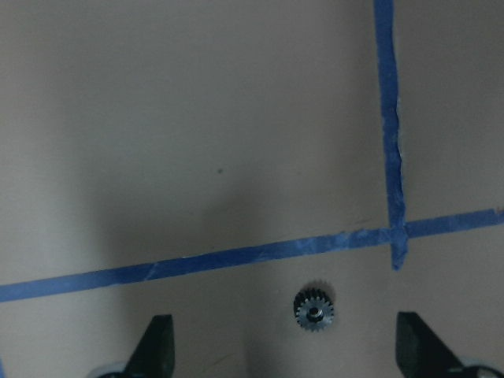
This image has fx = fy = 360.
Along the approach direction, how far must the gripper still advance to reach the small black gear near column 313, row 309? Moving straight along its axis, the tool tip reaches the level of the small black gear near column 313, row 309 after 4.4 cm.
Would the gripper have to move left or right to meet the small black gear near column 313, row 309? In the photo, the small black gear near column 313, row 309 is found to the right of the gripper.
